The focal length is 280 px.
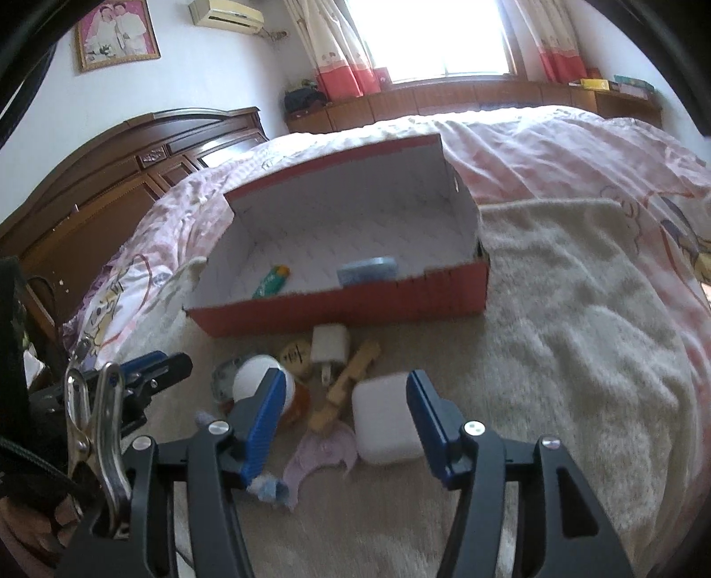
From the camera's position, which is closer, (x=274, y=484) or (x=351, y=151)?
(x=274, y=484)

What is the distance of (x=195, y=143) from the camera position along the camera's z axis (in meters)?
1.185

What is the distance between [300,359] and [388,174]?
213 mm

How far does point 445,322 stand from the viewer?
0.198m

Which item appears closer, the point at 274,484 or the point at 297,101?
the point at 274,484

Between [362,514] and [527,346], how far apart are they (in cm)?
15.5

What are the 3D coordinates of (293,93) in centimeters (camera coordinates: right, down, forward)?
(-55.0, -183.6, 201.9)

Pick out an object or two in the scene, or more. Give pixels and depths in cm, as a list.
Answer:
- wooden clothespin (347, 387): 17.2 cm
- white charger plug (328, 350): 18.5 cm
- white rounded case (384, 416): 14.5 cm
- lilac scrap (320, 459): 15.1 cm
- dark wooden headboard (132, 177): 82.8 cm

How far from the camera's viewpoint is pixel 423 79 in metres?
1.864

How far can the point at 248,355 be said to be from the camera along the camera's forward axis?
23.0 centimetres

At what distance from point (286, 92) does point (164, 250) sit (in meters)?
2.433

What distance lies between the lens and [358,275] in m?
0.178

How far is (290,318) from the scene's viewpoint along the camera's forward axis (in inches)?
8.43

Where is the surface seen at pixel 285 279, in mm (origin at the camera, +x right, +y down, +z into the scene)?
(-75, -11, 285)

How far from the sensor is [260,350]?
0.231 m

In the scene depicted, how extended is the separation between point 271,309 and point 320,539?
17.3cm

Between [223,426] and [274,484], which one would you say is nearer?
[223,426]

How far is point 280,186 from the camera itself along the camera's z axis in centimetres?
30.5
